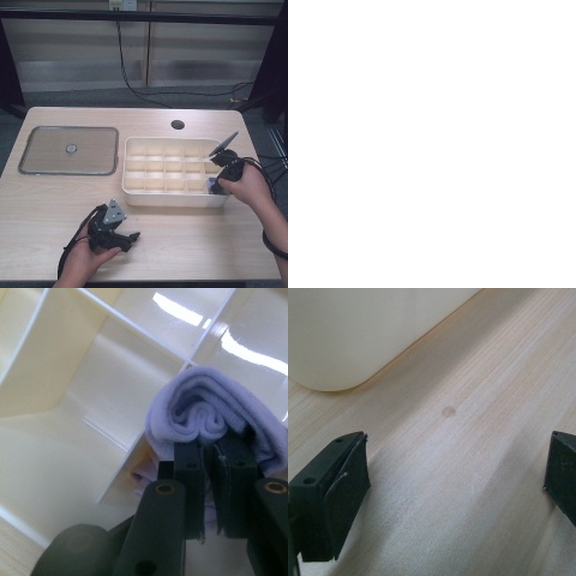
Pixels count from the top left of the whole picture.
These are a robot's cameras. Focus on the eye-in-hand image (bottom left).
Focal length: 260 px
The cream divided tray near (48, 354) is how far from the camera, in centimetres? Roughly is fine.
approximately 12 centimetres
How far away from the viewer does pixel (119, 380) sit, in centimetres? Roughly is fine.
approximately 14 centimetres
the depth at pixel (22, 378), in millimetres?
approximately 116 millimetres
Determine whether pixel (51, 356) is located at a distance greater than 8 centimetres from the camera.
yes
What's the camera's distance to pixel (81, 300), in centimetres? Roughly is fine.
approximately 12 centimetres
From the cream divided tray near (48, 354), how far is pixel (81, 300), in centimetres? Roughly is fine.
approximately 3 centimetres
